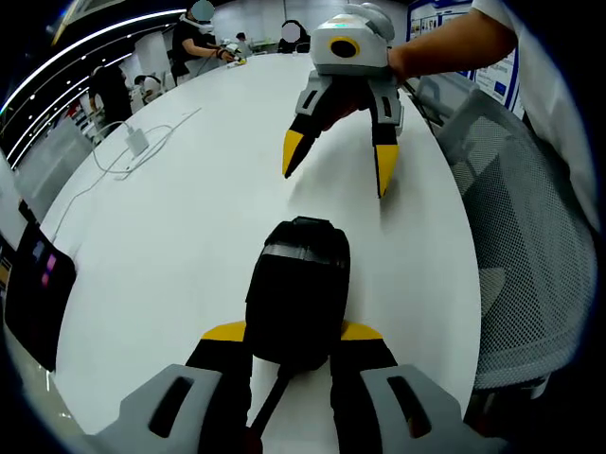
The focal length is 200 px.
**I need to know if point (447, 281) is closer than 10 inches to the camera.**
Yep

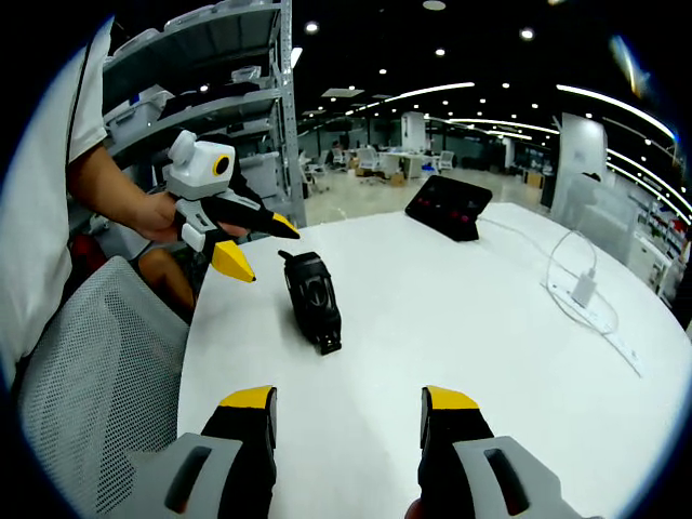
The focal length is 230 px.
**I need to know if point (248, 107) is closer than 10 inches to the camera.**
Nope

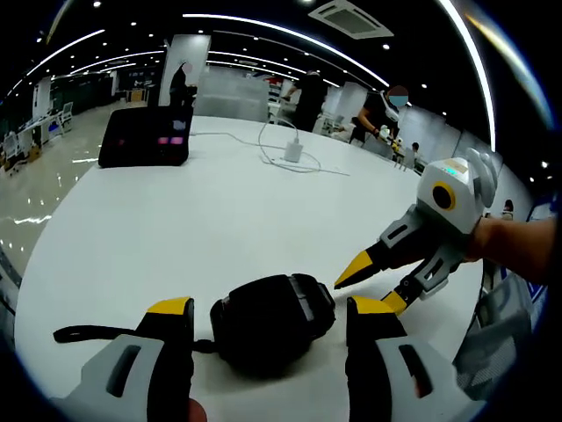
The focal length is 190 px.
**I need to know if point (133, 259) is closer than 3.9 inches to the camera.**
Nope

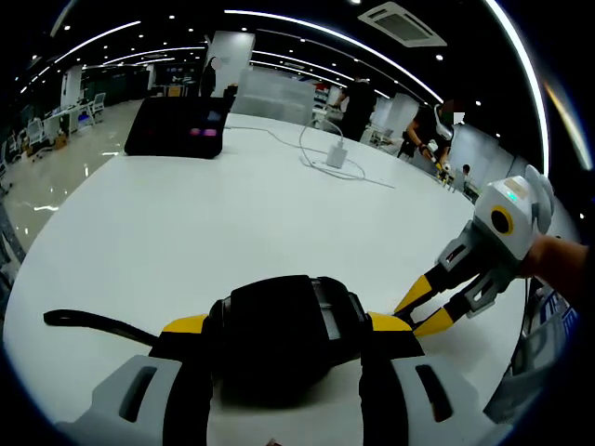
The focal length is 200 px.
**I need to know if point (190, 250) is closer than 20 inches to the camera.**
Yep

